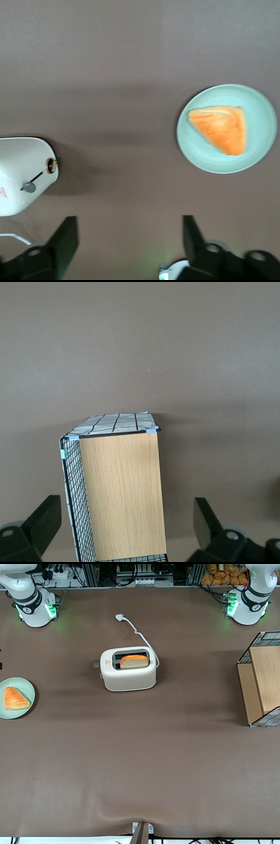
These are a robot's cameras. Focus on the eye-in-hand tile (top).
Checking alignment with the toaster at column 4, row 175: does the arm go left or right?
left
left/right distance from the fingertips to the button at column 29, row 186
9 inches left
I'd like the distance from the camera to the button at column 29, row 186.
approx. 18 inches
